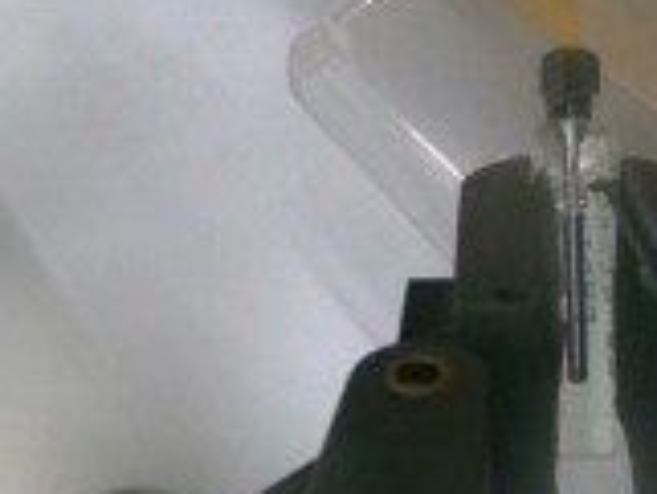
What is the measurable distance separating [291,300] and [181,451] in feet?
0.176

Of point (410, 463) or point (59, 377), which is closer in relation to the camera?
point (410, 463)

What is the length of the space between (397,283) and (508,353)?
0.661ft

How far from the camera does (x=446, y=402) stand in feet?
0.206

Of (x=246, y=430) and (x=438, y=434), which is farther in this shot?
(x=246, y=430)

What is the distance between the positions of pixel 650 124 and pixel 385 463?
0.235 metres

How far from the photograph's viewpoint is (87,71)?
375mm

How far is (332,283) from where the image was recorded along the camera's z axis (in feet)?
0.930

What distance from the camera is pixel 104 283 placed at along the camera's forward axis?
31.8cm

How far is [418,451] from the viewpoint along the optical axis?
58mm

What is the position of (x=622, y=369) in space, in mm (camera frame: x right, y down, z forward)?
(29, 12, 84)

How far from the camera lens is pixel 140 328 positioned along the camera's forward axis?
303 mm

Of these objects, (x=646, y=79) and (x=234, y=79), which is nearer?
(x=646, y=79)

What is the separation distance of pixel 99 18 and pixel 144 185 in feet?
0.324

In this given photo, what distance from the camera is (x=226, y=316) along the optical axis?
0.959 ft

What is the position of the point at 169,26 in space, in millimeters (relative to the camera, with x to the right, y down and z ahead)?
(-63, -90, 373)

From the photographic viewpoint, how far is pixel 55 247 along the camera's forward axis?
334mm
